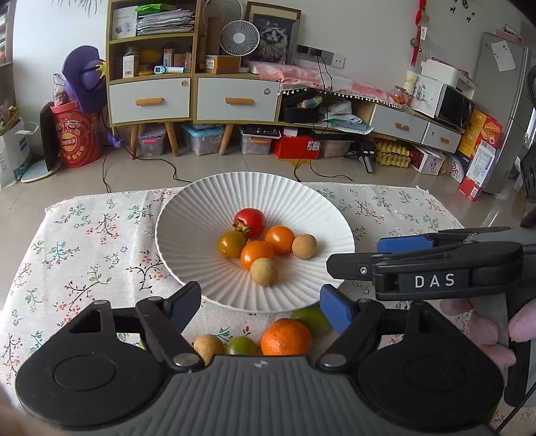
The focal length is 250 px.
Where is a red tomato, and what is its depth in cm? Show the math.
Position in the image: (250, 221)
Edge pixels: (237, 213), (263, 231)
Size in pixels = sqrt((263 - 237)^2 + (231 - 213)^2) = 32 px
Real size: about 3.5 cm
Distance from the camera = focal length * real size / size in pixels = 250 * 3.5 / 32 = 27.3 cm
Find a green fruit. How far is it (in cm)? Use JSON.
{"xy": [243, 345], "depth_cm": 17.9}
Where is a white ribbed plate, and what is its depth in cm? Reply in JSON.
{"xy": [190, 224], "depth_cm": 26.6}
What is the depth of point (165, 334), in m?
0.072
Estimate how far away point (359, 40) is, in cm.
106.0
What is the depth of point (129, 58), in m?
0.735
